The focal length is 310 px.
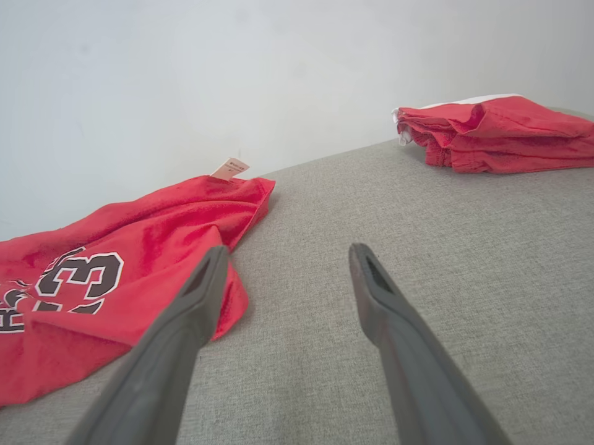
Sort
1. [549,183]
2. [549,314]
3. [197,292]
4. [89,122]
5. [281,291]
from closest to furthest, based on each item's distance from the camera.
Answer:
[197,292] < [549,314] < [281,291] < [549,183] < [89,122]

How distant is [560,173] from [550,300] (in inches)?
5.84

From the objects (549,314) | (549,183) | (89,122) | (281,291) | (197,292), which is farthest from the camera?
(89,122)

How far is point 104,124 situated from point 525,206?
2.176ft

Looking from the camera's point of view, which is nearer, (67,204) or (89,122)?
(89,122)

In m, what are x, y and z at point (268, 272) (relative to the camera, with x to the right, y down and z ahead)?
(-0.022, 0.040, 0.238)

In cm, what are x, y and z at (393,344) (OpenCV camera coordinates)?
(2.4, 3.0, 7.1)

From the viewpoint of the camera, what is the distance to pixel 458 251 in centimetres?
20.6

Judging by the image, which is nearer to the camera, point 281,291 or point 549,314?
point 549,314

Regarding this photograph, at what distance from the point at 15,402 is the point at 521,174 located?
0.430 metres

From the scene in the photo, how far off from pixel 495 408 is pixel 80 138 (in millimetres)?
731

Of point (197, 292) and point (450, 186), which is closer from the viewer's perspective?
point (197, 292)

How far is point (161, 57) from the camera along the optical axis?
0.529 metres

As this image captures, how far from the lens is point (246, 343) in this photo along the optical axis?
0.620ft

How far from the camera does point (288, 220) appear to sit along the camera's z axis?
29.7 centimetres

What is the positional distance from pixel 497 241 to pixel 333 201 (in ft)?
0.480

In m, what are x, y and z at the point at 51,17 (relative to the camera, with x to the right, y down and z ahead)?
(-0.403, -0.337, 0.499)

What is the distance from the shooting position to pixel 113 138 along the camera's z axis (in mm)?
590

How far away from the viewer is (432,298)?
18.0 cm

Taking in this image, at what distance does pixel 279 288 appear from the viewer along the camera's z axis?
0.219 metres

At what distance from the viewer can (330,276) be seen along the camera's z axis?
216mm

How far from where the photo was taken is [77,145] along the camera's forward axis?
0.595 meters

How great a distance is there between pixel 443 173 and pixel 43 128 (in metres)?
0.703
